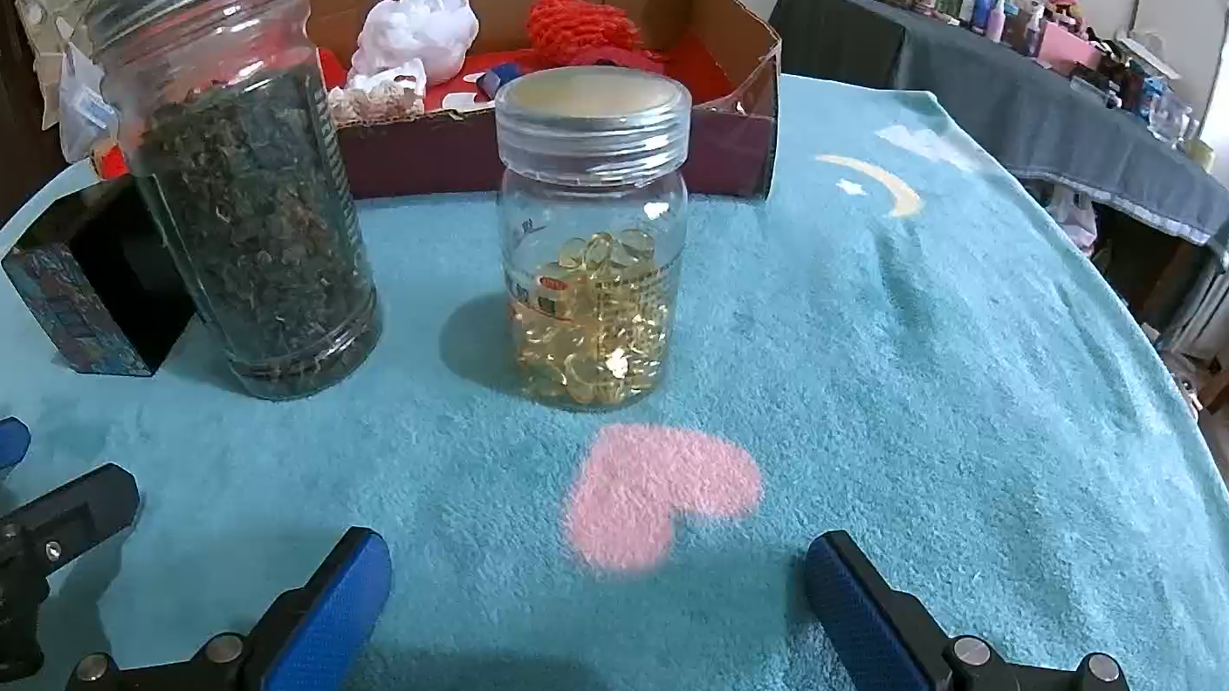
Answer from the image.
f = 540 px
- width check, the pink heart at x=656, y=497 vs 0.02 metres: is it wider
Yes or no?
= yes
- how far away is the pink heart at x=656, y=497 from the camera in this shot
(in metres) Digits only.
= 0.123
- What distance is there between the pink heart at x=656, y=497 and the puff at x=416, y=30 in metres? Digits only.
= 0.328
